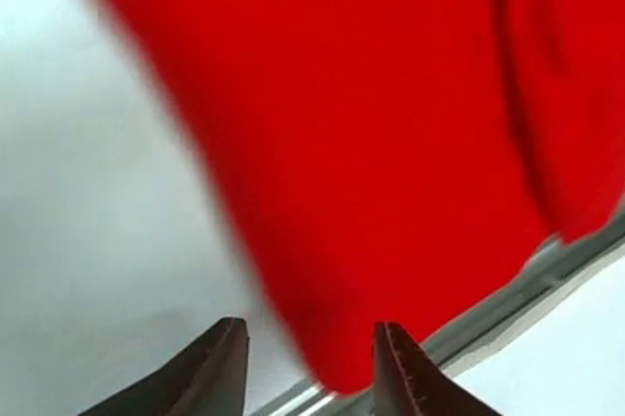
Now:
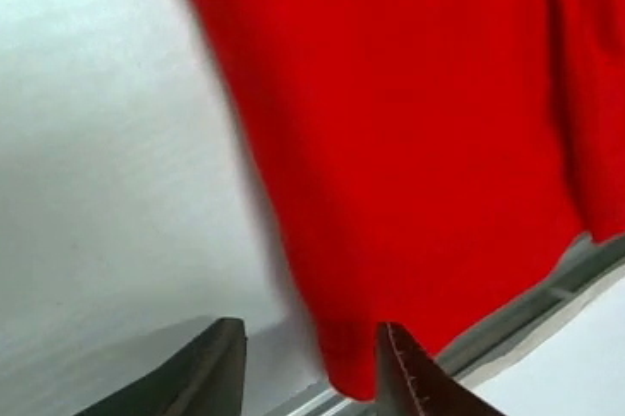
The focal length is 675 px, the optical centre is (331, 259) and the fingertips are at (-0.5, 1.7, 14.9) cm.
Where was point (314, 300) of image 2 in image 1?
[288, 305]
